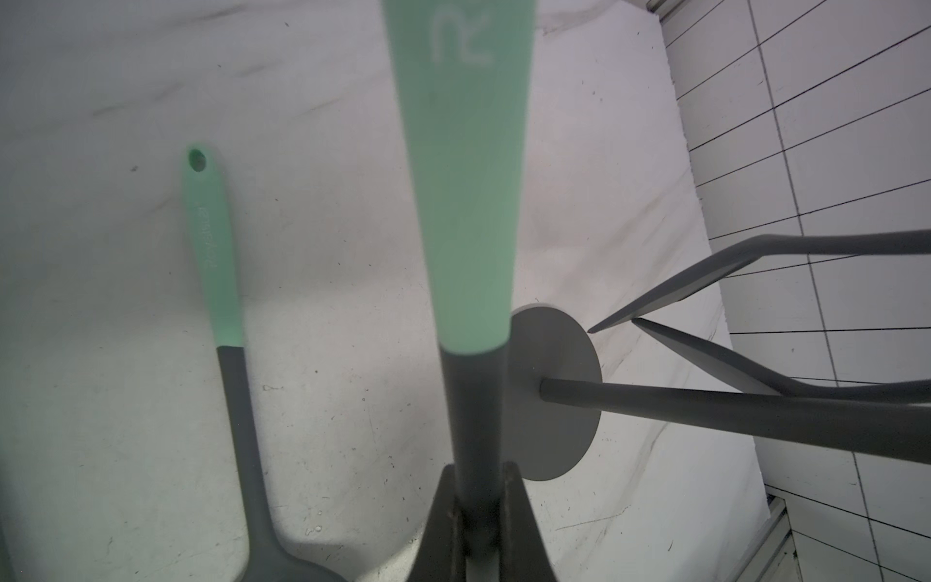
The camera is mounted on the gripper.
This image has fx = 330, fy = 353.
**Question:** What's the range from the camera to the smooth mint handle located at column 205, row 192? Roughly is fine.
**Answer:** 19 centimetres

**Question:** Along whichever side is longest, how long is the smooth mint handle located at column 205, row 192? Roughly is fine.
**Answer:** 11 centimetres

